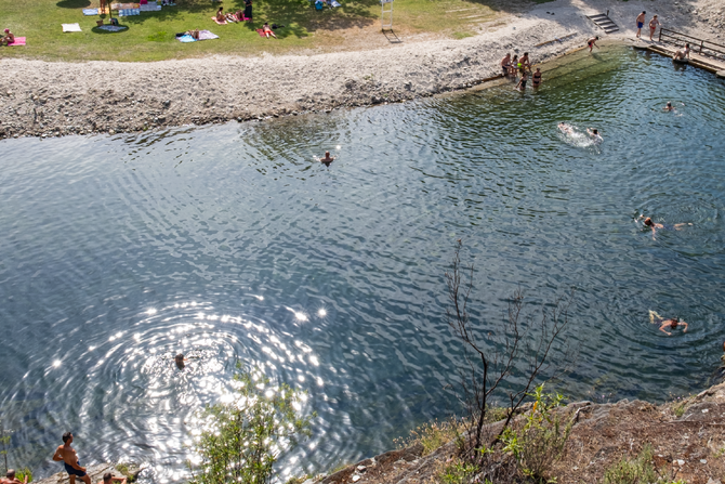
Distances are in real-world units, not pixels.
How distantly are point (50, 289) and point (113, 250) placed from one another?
2816 millimetres

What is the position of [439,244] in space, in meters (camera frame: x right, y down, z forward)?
(3.13, 0.07, 27.67)

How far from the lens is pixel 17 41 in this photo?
43189 millimetres

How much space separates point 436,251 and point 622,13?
34.7 metres

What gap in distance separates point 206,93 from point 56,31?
12997mm

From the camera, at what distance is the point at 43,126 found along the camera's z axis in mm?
36679

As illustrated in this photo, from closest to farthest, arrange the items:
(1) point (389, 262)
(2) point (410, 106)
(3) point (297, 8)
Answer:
(1) point (389, 262), (2) point (410, 106), (3) point (297, 8)

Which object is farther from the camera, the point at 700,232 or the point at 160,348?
the point at 700,232

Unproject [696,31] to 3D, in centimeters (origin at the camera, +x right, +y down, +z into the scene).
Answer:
(2467, -1550, 4898)

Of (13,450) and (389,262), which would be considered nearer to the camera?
(13,450)

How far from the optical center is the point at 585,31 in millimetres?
49267

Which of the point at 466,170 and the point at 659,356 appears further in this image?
the point at 466,170

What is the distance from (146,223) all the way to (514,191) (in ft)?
52.5

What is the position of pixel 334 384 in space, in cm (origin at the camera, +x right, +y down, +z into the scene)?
(-83, 447, 2212)

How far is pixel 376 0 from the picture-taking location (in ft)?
169

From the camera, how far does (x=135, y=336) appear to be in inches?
936

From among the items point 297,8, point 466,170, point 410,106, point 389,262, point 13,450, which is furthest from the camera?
point 297,8

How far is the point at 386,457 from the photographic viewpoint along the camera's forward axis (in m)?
18.5

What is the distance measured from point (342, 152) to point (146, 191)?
9.43 m

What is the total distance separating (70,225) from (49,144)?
8.39m

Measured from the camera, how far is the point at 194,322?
2438cm

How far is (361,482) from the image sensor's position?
1716cm

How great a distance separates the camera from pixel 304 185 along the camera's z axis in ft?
105
